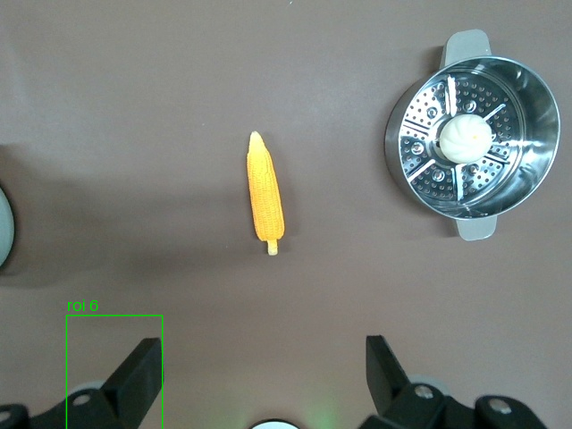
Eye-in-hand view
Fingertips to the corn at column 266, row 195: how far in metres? 0.405
